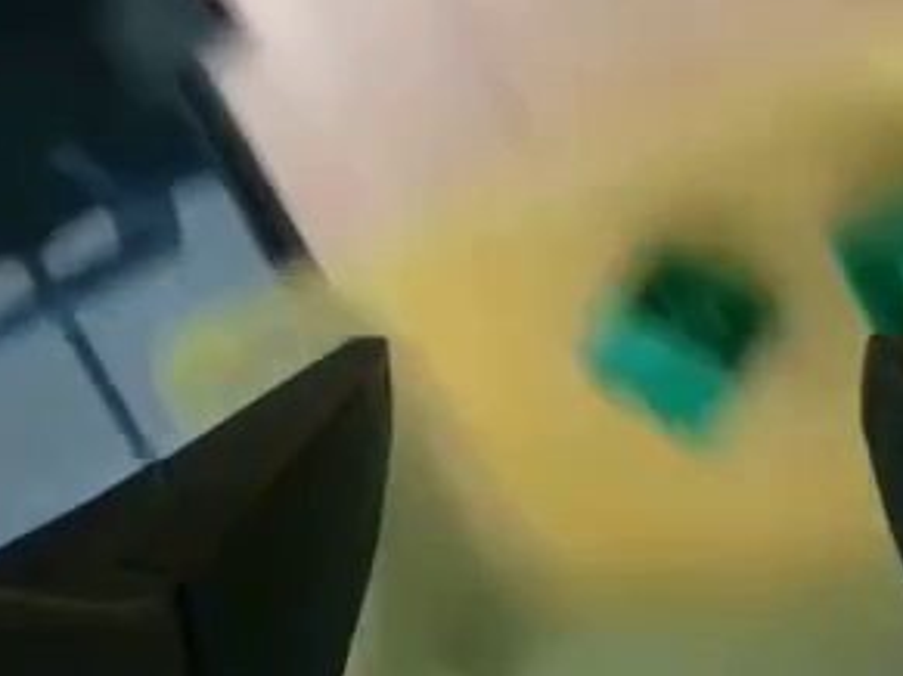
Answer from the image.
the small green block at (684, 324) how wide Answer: ~32 mm
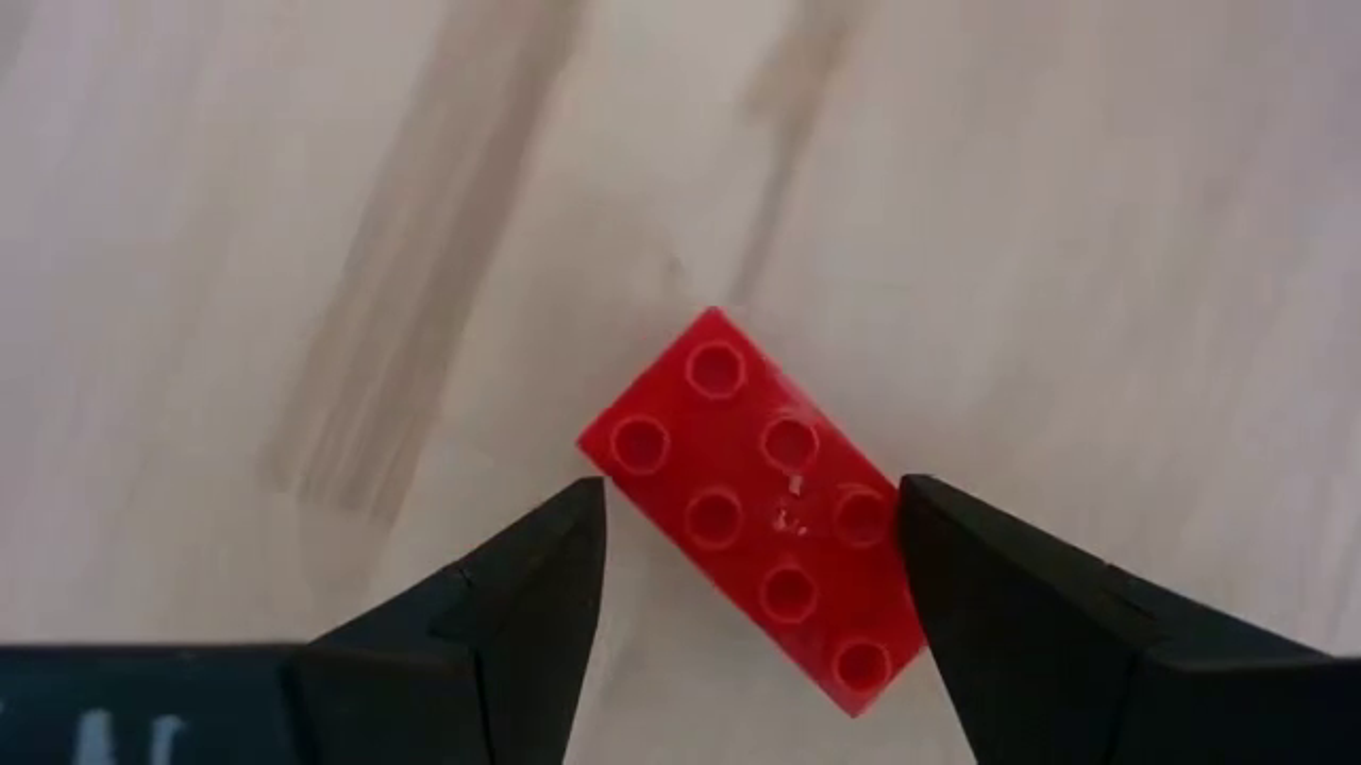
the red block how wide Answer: ~30 mm
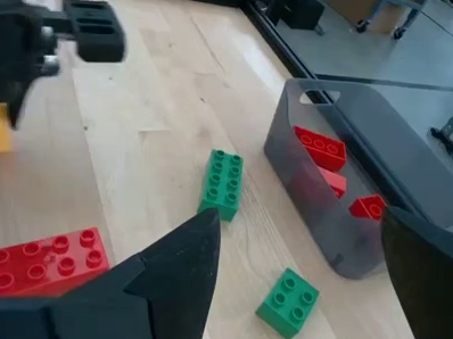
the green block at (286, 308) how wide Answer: ~31 mm
